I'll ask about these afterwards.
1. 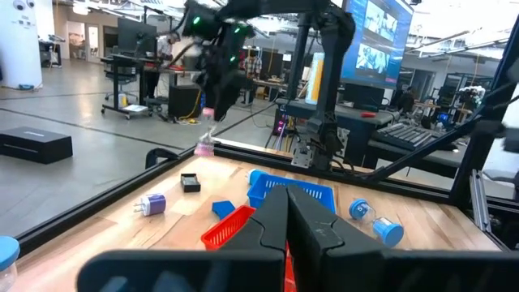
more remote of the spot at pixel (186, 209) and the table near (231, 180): the table near (231, 180)
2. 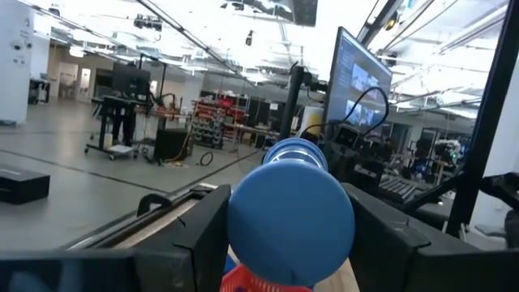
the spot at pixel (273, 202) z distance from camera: 8 cm
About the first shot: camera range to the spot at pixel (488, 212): 66 cm
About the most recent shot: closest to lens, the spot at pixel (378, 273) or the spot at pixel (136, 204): the spot at pixel (378, 273)
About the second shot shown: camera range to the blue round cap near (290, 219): 8 cm
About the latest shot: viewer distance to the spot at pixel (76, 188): 270 cm
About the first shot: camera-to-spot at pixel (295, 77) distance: 118 cm
